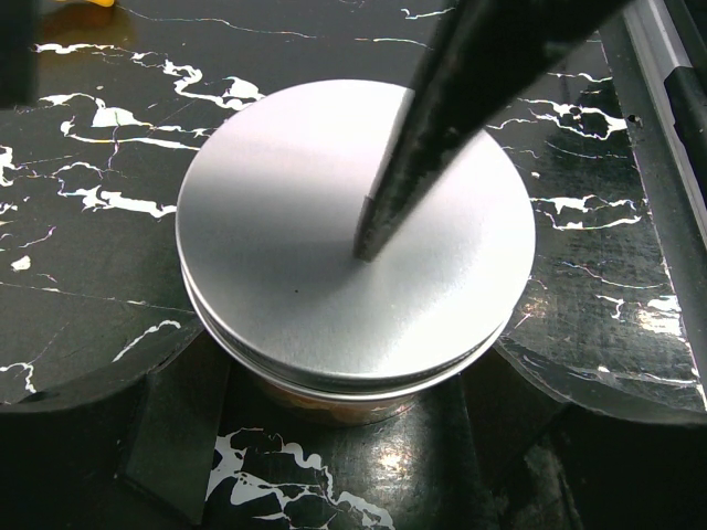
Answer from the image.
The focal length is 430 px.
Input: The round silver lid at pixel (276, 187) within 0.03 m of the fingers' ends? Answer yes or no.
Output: no
